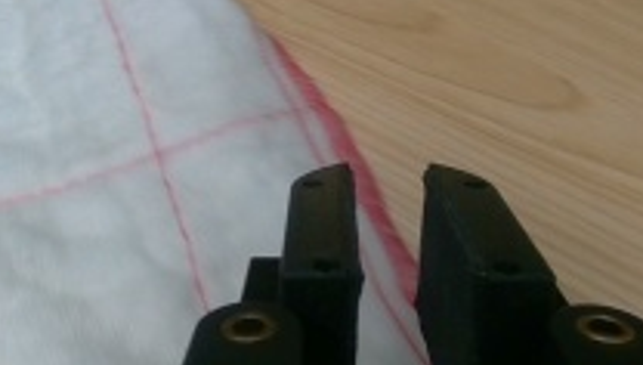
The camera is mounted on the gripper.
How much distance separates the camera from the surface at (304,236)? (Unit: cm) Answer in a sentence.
From the viewpoint of this photo, the surface at (304,236) is 8.4 cm away.
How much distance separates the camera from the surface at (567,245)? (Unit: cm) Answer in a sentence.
From the viewpoint of this photo, the surface at (567,245) is 14.7 cm away.
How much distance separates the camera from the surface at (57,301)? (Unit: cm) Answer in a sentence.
From the viewpoint of this photo, the surface at (57,301) is 13.5 cm away.
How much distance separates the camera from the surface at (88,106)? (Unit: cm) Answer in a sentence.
From the viewpoint of this photo, the surface at (88,106) is 16.1 cm away.
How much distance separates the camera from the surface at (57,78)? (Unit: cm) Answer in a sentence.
From the viewpoint of this photo, the surface at (57,78) is 16.7 cm away.
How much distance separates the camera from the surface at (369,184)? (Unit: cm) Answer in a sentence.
From the viewpoint of this photo, the surface at (369,184) is 15.6 cm away.
